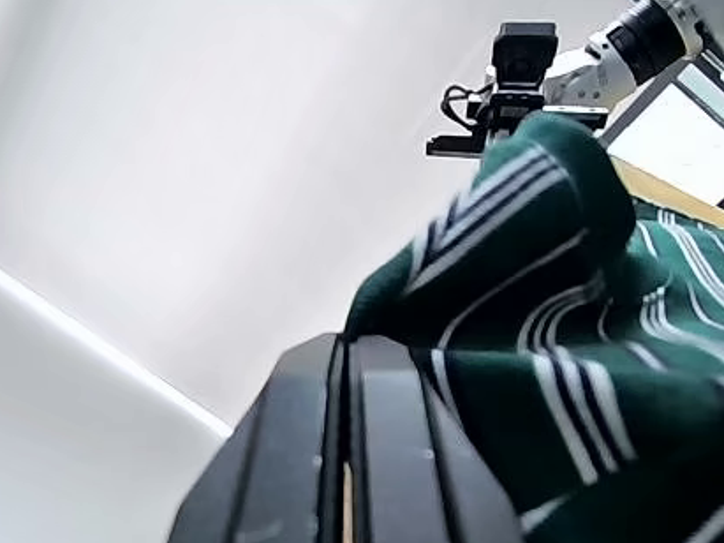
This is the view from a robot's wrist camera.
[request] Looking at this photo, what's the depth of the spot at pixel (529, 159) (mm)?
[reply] It's about 100 millimetres away.
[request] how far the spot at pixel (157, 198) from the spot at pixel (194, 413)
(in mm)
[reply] Straight line: 466 millimetres.
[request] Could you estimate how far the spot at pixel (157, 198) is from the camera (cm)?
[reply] That's 100.6 centimetres.
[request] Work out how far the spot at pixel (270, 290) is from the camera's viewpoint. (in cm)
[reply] Roughly 105.5 centimetres.
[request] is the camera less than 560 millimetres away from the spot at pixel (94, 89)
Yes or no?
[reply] No.
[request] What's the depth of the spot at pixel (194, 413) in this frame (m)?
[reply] Looks like 1.131 metres.
